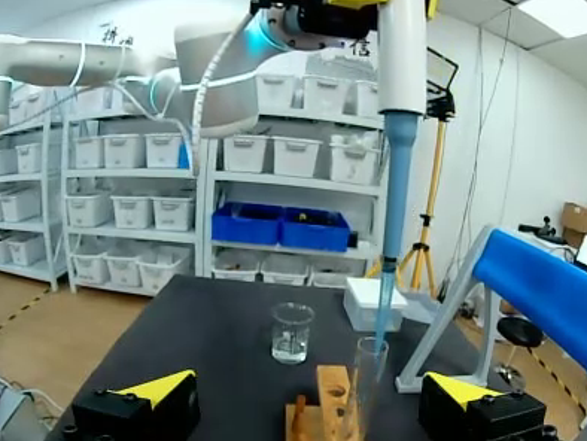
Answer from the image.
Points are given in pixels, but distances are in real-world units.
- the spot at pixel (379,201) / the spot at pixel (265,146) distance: 1.0m.
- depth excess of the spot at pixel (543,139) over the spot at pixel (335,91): 0.5m.
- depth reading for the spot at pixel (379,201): 2.3m.
